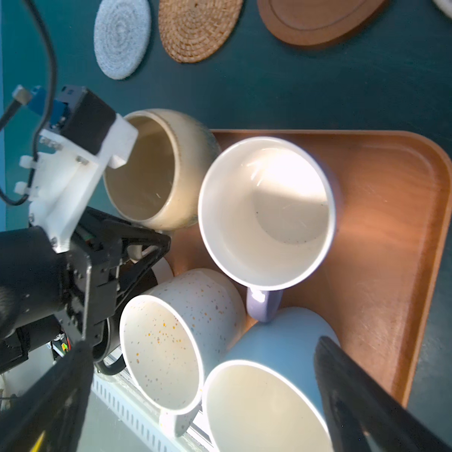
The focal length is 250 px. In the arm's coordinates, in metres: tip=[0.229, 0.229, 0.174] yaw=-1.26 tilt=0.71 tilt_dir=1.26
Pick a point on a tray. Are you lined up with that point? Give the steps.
Tray: at (401, 234)
Where the gripper would land if lowered vertically: (265, 287)
Offset right in the picture ≈ 0.071 m
Offset up in the picture ≈ 0.025 m
Picture right, in the arm's axes = (cos(yaw), sin(yaw)) = (cos(-1.26), sin(-1.26)) = (0.306, -0.952)
Picture up, in the arm's axes = (-sin(yaw), cos(yaw)) = (0.952, 0.306)
Move = offset right × picture right + offset up × picture up = 0.071 × (0.306, -0.952) + 0.025 × (0.952, 0.306) = (0.046, -0.060) m
New position = tip + move = (0.229, 0.229) + (0.046, -0.060) = (0.275, 0.169) m
Length of the move = √(0.046² + (-0.060)²) = 0.076 m
Lined up (within 0.02 m)? 0.076 ≥ 0.02, so no
